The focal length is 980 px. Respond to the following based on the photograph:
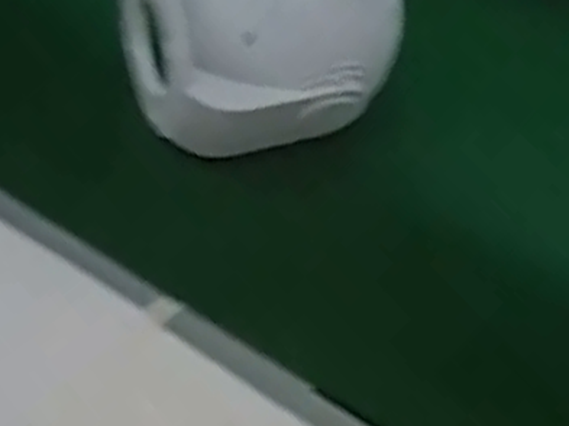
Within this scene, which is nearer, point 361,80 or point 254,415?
point 254,415

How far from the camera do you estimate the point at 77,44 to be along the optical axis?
86.7 centimetres

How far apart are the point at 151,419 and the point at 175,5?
0.586 feet

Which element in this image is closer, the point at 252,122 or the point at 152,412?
the point at 152,412

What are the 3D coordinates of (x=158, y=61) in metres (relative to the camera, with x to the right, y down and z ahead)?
(-0.058, -0.070, 0.449)

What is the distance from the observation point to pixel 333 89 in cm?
44.3

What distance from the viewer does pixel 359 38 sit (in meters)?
0.439

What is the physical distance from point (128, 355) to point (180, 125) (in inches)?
4.27

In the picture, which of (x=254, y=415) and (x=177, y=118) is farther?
(x=177, y=118)

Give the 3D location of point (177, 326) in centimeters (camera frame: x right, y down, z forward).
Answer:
(-4.4, 4.7, 40.3)

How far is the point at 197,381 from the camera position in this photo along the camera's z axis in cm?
39.3

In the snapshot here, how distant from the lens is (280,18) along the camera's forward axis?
0.427 metres

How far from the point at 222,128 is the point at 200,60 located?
32 millimetres

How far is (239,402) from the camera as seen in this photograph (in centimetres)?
39.3

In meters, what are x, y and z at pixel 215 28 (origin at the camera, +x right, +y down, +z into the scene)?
(-0.030, -0.080, 0.423)

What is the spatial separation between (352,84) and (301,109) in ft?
0.087

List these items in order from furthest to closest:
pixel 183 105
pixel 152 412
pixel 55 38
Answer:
pixel 55 38 → pixel 183 105 → pixel 152 412

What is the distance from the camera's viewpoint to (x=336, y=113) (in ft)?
1.494

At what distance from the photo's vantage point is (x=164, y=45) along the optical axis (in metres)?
0.428

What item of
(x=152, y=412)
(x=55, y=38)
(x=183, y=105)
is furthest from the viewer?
(x=55, y=38)

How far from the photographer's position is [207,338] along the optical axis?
402 mm
